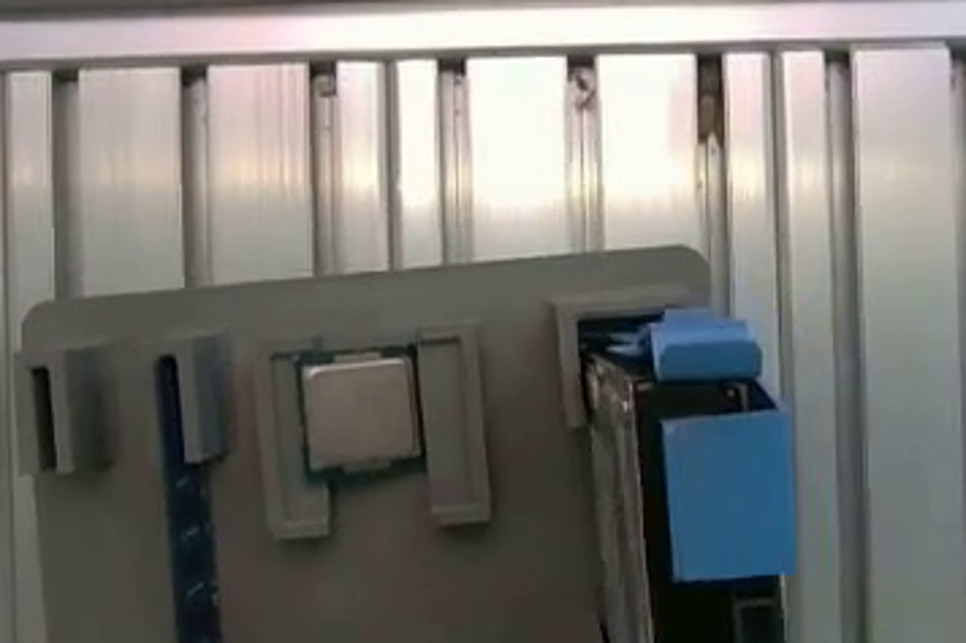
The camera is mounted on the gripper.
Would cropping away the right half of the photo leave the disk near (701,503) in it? No
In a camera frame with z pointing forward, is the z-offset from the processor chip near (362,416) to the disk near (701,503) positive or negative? Negative
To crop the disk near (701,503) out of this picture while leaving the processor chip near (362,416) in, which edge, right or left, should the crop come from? Right
